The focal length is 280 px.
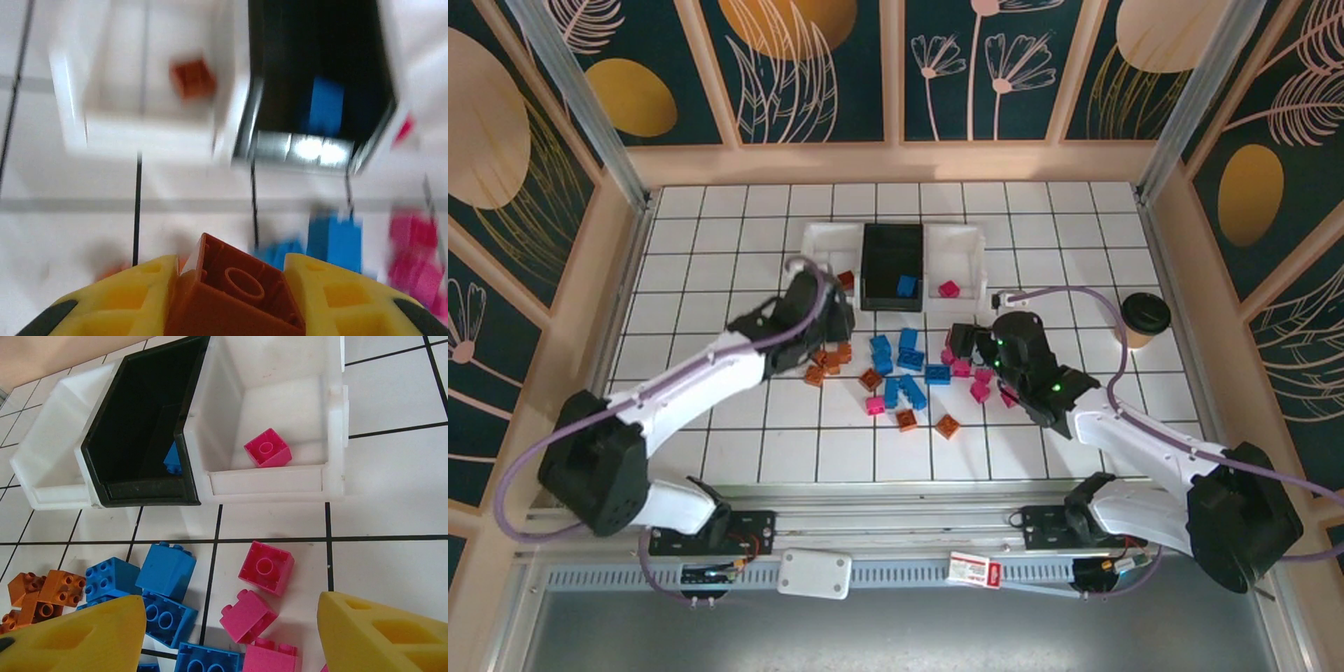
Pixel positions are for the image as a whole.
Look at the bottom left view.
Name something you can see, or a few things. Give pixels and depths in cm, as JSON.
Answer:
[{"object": "black bin", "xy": [133, 413], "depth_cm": 33.0}, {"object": "pink brick", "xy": [268, 448], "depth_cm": 25.9}]

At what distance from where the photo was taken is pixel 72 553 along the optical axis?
0.328 metres

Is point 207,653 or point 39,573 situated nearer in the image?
point 207,653

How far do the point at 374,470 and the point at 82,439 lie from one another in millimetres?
280

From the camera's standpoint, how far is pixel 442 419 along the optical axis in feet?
0.757

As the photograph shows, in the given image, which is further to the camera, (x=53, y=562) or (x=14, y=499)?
(x=14, y=499)

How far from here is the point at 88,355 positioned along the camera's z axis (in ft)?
1.855

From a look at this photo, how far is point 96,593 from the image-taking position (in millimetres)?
237

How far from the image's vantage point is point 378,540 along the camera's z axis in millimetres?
207

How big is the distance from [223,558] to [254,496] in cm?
6.4

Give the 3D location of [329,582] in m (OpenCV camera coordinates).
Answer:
(0.080, 0.057, 0.207)

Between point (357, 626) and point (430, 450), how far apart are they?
0.221 meters

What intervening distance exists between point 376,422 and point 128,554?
0.909 ft

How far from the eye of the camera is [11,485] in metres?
0.454

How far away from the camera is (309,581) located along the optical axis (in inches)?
8.38

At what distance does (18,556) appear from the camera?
14.30 inches

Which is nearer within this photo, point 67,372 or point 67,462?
point 67,462

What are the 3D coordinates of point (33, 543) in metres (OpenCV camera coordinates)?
(-0.253, 0.049, 0.364)
